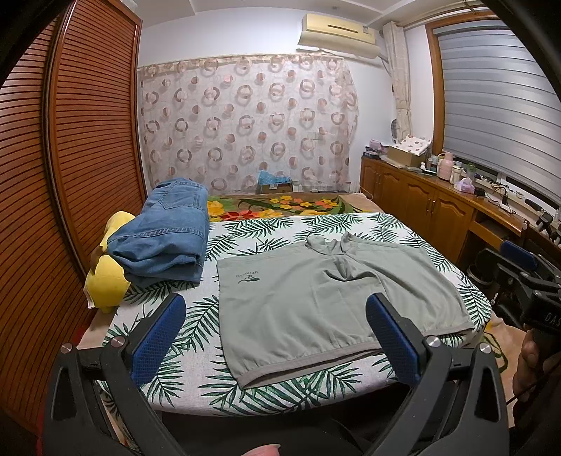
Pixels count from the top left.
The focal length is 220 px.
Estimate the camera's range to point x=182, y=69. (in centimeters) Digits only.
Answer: 152.6
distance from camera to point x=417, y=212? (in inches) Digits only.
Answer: 59.5
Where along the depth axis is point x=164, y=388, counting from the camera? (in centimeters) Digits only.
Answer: 17.7
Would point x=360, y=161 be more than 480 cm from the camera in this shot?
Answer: No.
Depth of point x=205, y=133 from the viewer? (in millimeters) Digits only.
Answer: 1907
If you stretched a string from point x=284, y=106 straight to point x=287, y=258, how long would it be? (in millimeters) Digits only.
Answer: 2010
